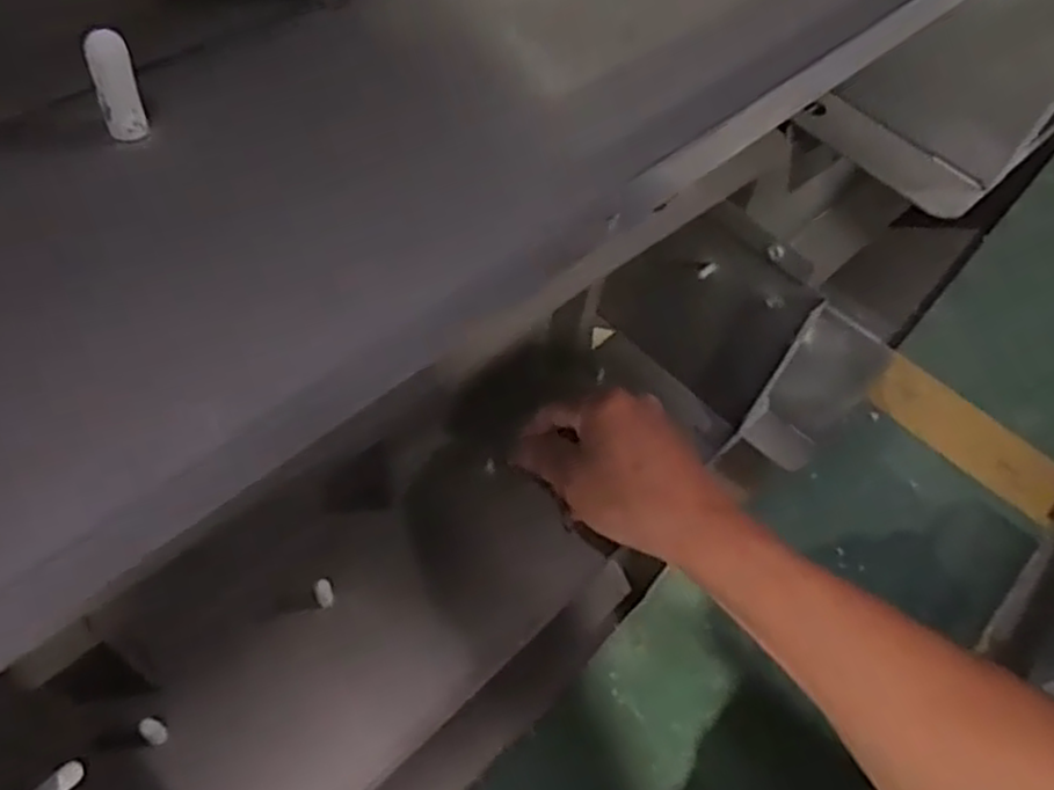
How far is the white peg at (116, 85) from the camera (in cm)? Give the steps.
Edge pixels: (98, 28), (133, 142)
True size ≈ 2.5 cm
Size in the image = √((133 − 98)² + (142 − 28)²) = 119 px
Focal length ≈ 820 px
Distance = focal length × true size ÷ size in the image = 820 × 2.5 ÷ 119 = 17.2 cm
